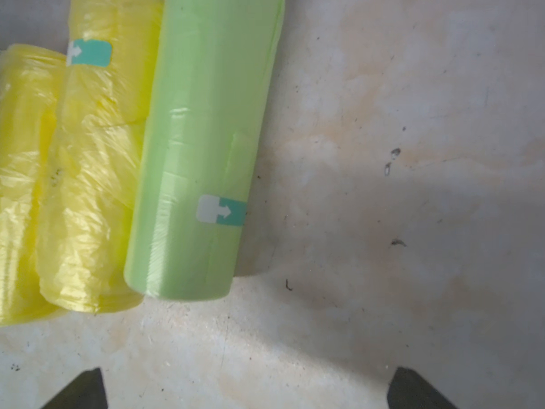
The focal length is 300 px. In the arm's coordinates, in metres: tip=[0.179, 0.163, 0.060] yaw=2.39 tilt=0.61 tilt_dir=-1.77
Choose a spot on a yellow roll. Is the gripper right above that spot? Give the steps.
Yellow roll: at (116, 10)
Going straight down, the gripper lands at: (289, 324)
Offset right in the image ~ -0.060 m
Offset up in the image ~ 0.126 m
Image right, in the arm's axes = (cos(yaw), sin(yaw)) = (cos(2.39), sin(2.39)) = (-0.731, 0.683)
Image up, in the arm's axes = (-sin(yaw), cos(yaw)) = (-0.683, -0.731)
Move = offset right * image right + offset up * image up = -0.060 * (-0.731, 0.683) + 0.126 * (-0.683, -0.731) = (-0.042, -0.133) m
Goal = tip + move = (0.179, 0.163) + (-0.042, -0.133) = (0.137, 0.030) m
Distance to move = sqrt((-0.042)**2 + (-0.133)**2) = 0.139 m
Lined up (within 0.02 m)? 0.139 >= 0.02, so no
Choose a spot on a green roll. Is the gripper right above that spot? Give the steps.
Green roll: at (224, 11)
Going straight down, the gripper lands at: (289, 324)
Offset right in the image ~ -0.012 m
Offset up in the image ~ 0.116 m
Image right, in the arm's axes = (cos(yaw), sin(yaw)) = (cos(2.39), sin(2.39)) = (-0.731, 0.683)
Image up, in the arm's axes = (-sin(yaw), cos(yaw)) = (-0.683, -0.731)
Move = offset right * image right + offset up * image up = -0.012 * (-0.731, 0.683) + 0.116 * (-0.683, -0.731) = (-0.070, -0.093) m
Goal = tip + move = (0.179, 0.163) + (-0.070, -0.093) = (0.109, 0.070) m
Distance to move = sqrt((-0.070)**2 + (-0.093)**2) = 0.116 m
Lined up (within 0.02 m)? 0.116 >= 0.02, so no
